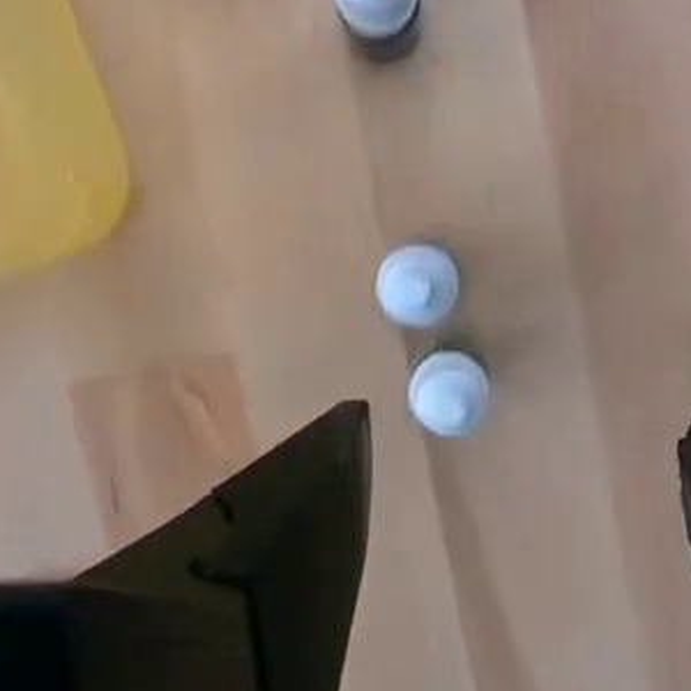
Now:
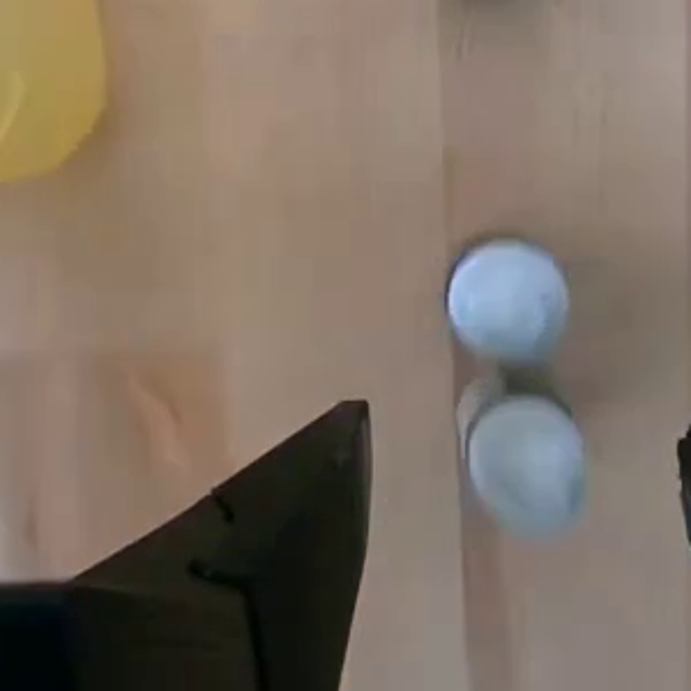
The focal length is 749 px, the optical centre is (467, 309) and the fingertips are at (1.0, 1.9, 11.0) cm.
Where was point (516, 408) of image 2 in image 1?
[436, 359]
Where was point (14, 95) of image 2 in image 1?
[83, 193]
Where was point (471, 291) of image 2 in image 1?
[392, 284]
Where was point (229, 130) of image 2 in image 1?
[218, 196]
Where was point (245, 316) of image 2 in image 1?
[248, 328]
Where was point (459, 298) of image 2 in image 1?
[384, 290]
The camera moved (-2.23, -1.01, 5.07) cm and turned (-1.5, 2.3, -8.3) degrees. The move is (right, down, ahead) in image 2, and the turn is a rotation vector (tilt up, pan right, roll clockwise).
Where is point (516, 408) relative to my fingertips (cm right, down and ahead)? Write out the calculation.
Match in image 1: (436, 359)
Lens distortion: small
Corrected for the turn = (436, 359) rotated by (1.5, -2.3, 8.3) degrees = (400, 332)
Shift in x = 400 - 516 = -116 px
Pixels from centre = 400 - 467 = -67 px
Depth = (focal length * move right - pixels from centre * move ahead) / shift = (749 * (-2.23) - (-67) * 5.07) / (-116) = (-1670.27 - (-339.69)) / (-116) = -1330.58 / (-116) = 11.5 cm
Right of the camera = (x - centre x) * depth / focal length = (516 - 467) * 11.5 / 749 = 0.8 cm
Down from the camera = (y - centre y) * depth / focal length = (408 - 309) * 11.5 / 749 = 1.5 cm
From the fingertips = (right, down, depth) - fingertips = (0.8, 1.5, 11.5) - (1.0, 1.9, 11.0) = (-0.2, -0.4, 0.5) cm
If I closed now, would that point be between the fingertips? maybe
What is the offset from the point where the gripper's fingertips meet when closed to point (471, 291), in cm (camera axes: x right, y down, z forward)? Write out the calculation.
Match in image 1: (392, 284)
Lens distortion: small
Corrected for the turn = (392, 284) rotated by (1.5, -2.3, 8.3) degrees = (367, 251)
Shift in x = 367 - 471 = -104 px
Pixels from centre = 367 - 467 = -100 px
Depth = (focal length * move right - pixels from centre * move ahead) / shift = (749 * (-2.23) - (-100) * 5.07) / (-104) = (-1670.27 - (-507)) / (-104) = -1163.27 / (-104) = 11.2 cm
Right of the camera = (x - centre x) * depth / focal length = (471 - 467) * 11.2 / 749 = 0.1 cm
Down from the camera = (y - centre y) * depth / focal length = (291 - 309) * 11.2 / 749 = -0.3 cm
From the fingertips = (right, down, depth) - fingertips = (0.1, -0.3, 11.2) - (1.0, 1.9, 11.0) = (-0.9, -2.2, 0.2) cm
If I closed now, would that point be between the fingertips? no
